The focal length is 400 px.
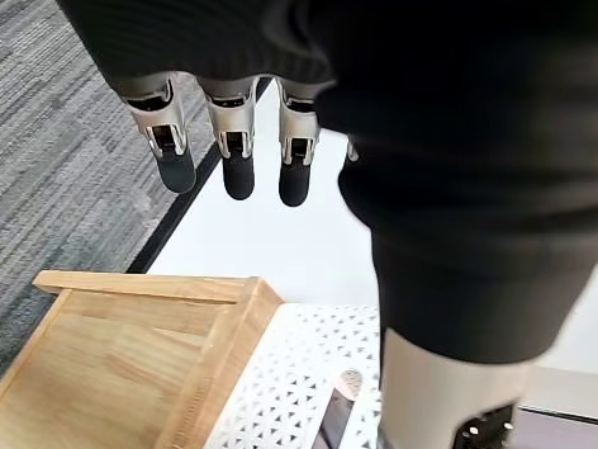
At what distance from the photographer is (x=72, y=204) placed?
606 millimetres

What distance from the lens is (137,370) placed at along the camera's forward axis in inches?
13.45

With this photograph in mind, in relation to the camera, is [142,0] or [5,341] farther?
[5,341]

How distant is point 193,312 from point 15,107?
436 millimetres

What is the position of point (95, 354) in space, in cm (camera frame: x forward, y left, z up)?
(38.8, 20.6, -13.1)

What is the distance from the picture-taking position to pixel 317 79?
0.087 metres

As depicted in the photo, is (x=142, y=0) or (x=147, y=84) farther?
(x=147, y=84)

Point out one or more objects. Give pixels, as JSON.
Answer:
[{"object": "stand", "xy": [95, 384]}]

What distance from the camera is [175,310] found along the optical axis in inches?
14.59

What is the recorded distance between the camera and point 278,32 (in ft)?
0.221

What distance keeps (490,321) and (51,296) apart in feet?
2.122

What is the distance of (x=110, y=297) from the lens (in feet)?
1.451

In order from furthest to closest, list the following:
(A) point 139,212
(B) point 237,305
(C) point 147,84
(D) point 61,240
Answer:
(A) point 139,212 → (D) point 61,240 → (B) point 237,305 → (C) point 147,84

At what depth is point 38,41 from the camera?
0.597 m

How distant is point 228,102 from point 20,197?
545 mm

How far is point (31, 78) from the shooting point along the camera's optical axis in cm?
58.4

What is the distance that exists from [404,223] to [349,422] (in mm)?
202

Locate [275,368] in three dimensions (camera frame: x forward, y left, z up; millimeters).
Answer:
(285, 17, -107)
